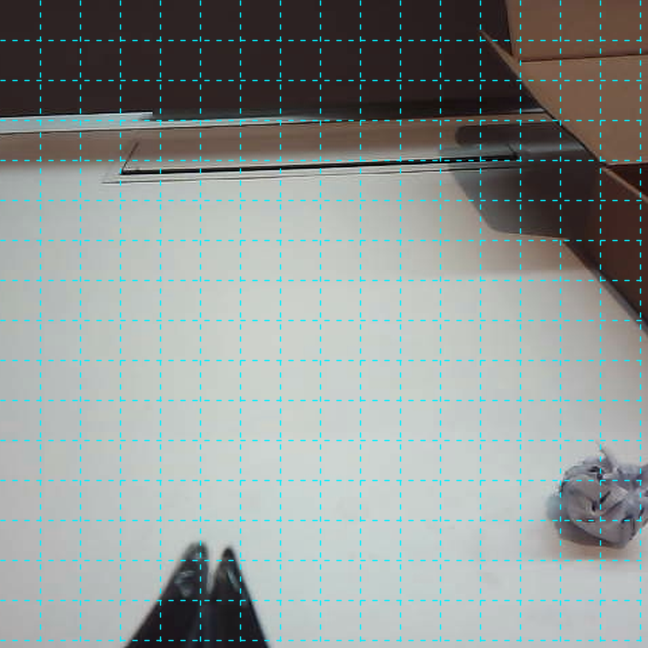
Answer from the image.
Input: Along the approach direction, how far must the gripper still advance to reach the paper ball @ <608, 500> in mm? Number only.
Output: 108
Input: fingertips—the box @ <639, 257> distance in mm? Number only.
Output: 353
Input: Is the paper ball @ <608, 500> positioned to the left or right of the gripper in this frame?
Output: right
